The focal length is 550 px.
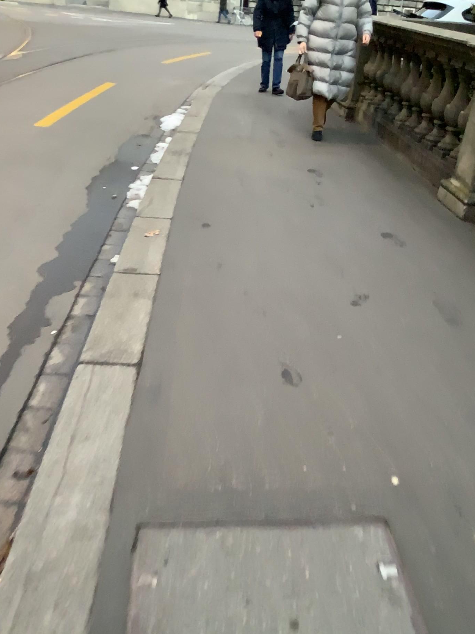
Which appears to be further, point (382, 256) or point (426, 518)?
point (382, 256)

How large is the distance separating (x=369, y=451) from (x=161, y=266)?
157cm

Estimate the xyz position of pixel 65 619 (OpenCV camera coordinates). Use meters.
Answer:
(-0.41, 0.72, 1.30)

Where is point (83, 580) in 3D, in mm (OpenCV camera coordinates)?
(-390, 668, 1390)

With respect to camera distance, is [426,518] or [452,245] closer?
[426,518]

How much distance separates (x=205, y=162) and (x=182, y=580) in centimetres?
378

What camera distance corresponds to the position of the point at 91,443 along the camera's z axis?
1812mm

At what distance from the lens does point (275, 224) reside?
3538 millimetres

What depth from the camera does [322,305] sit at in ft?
8.77

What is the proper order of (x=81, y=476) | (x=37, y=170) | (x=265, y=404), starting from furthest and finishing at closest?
(x=37, y=170), (x=265, y=404), (x=81, y=476)

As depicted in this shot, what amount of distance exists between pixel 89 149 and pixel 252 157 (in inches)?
58.5

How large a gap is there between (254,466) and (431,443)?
629 millimetres

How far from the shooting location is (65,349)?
2384mm

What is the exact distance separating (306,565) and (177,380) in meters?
0.86

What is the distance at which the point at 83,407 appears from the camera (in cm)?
197

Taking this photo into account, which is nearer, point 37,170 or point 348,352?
point 348,352

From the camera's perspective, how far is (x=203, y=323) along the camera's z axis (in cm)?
246

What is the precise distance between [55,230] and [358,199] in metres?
2.17

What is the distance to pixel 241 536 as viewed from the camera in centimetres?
154

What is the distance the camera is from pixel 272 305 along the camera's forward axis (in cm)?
264

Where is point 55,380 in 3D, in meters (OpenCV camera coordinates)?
(-0.73, 0.26, 2.20)

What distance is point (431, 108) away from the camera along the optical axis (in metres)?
4.51

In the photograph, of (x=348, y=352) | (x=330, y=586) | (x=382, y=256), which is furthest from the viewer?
(x=382, y=256)
